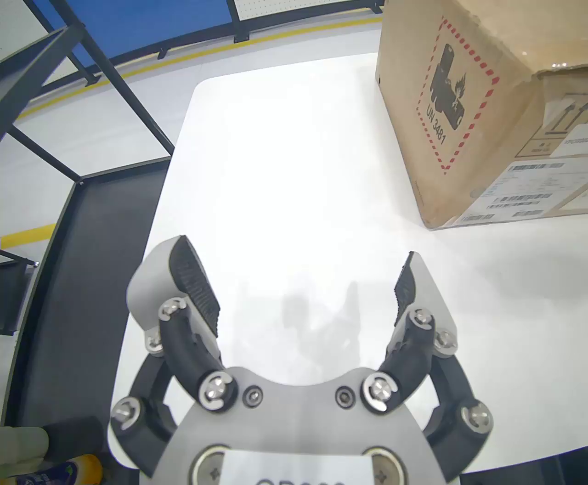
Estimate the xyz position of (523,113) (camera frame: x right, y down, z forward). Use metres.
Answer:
(0.131, -0.076, 0.114)

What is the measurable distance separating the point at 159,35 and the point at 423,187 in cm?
257.3

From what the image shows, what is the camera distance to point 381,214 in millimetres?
258

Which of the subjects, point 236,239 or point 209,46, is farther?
point 209,46

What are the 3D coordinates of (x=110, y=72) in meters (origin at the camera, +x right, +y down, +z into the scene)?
(-0.392, -0.351, 0.415)

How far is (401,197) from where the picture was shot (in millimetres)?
263

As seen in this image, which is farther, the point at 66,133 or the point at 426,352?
the point at 66,133

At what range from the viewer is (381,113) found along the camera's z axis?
326 mm

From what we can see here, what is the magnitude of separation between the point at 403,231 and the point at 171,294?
0.236m

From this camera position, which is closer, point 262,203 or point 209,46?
point 262,203

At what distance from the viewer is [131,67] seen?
6.035 feet

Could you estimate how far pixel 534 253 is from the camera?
0.714ft

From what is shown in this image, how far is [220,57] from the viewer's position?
5.556ft

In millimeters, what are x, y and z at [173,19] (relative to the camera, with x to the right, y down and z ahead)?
(-1020, -1793, 1608)

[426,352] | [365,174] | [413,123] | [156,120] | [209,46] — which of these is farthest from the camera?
[209,46]

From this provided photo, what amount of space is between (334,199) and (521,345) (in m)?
0.239

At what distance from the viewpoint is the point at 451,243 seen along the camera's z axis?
0.233 m

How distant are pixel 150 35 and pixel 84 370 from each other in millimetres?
2483

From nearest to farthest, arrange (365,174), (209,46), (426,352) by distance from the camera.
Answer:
(426,352) < (365,174) < (209,46)

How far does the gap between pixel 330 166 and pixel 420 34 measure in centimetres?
15.8

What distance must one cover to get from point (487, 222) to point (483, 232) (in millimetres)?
11

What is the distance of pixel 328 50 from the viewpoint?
1556 millimetres

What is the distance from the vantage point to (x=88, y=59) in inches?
66.67
